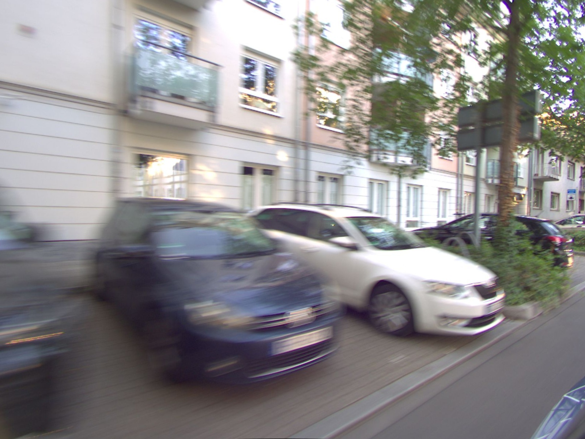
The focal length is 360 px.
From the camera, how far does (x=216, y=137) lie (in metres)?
9.37

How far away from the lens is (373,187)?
14.4 m

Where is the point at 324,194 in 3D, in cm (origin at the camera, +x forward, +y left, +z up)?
(1248, -108, 84)

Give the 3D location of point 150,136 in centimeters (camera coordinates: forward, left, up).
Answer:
(821, 326, 183)

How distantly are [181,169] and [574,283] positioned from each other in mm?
9390

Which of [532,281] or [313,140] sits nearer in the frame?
[532,281]

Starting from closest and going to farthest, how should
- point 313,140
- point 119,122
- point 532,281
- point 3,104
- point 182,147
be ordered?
point 532,281
point 3,104
point 119,122
point 182,147
point 313,140

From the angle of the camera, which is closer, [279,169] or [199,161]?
[199,161]

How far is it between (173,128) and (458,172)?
49.8ft

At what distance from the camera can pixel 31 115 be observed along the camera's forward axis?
6.70 metres

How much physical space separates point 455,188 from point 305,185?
10.5 m

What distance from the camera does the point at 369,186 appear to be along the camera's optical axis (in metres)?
14.2

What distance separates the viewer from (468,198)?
2006cm

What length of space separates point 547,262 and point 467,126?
4911 mm

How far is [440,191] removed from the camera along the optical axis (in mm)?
17461

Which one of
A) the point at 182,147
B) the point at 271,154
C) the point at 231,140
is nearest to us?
the point at 182,147

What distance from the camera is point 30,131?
6685mm

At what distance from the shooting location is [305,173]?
1152 centimetres

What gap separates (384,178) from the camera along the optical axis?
14727 mm

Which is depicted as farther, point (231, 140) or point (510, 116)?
point (231, 140)

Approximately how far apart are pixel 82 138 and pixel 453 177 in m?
16.6

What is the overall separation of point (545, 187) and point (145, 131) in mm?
31624

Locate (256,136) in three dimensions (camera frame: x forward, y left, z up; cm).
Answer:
(1017, 103, 224)
